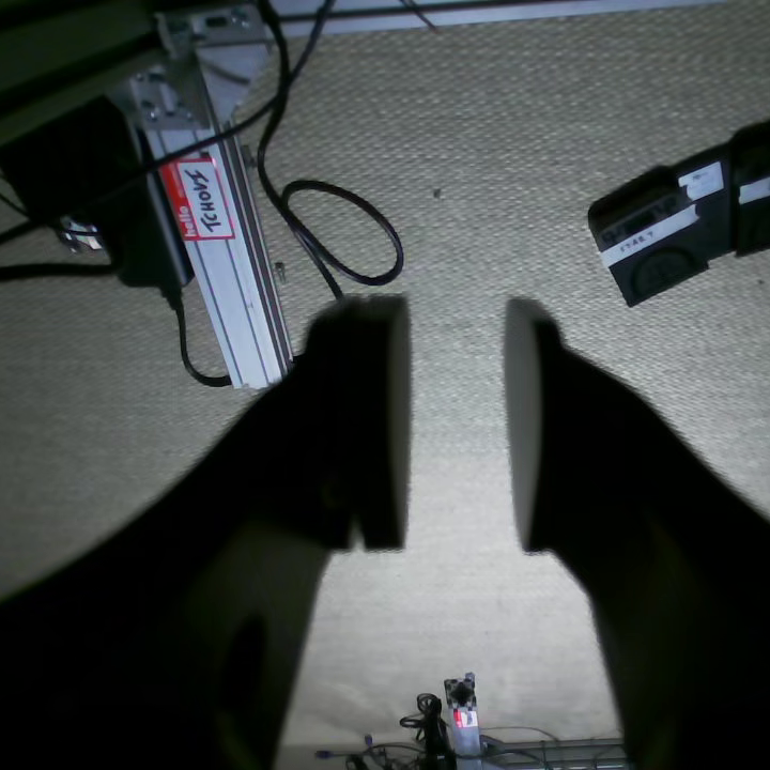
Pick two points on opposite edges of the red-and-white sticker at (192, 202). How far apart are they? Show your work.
Physical size ≈ 5.5 cm
Edge pixels: (173, 209), (224, 193)
Apparent size = √((224 - 173)² + (209 - 193)²) = 53 px
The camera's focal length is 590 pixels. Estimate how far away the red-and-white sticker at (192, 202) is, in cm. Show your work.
Depth = focal length · physical size / apparent size = 590 · 5.5 / 53 = 61.2 cm
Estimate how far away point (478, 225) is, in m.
0.65
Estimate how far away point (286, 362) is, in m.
0.70
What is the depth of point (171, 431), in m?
0.87
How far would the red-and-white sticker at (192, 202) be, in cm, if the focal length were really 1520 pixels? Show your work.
Depth = focal length · physical size / apparent size = 1520 · 5.5 / 53 = 157.7 cm
